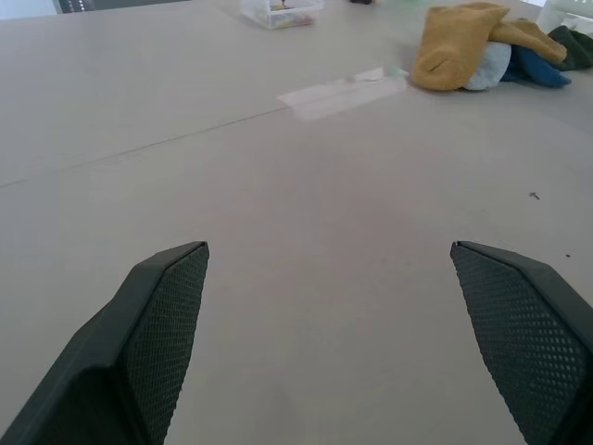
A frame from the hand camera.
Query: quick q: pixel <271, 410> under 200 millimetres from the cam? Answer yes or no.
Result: yes
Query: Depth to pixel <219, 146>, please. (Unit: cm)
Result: It's about 30.2 centimetres away.
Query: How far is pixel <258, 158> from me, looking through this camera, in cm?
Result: 29.2 centimetres or so.
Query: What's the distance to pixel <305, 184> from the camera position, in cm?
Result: Looks like 27.0 centimetres.
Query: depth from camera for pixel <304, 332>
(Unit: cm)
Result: Depth: 17.8 centimetres.
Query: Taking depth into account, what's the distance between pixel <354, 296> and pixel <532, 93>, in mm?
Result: roughly 379 millimetres
